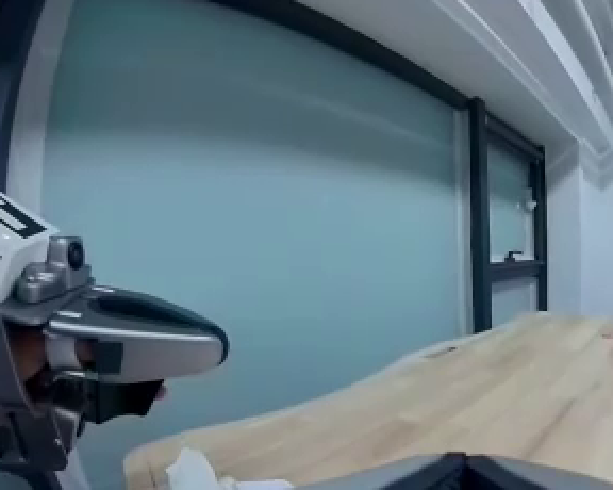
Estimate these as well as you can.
What's the depth to the spot at (580, 416), in inches? Number only.
Answer:
12.2
What's the depth to the spot at (207, 354), in inches? Number only.
Answer:
8.2
What's the depth to the spot at (522, 282), in inches? Number only.
Answer:
71.6
What's the depth to the spot at (399, 201), in inches? Number only.
Answer:
49.7
What's the depth to the spot at (264, 446), in inches? Number only.
Answer:
17.5
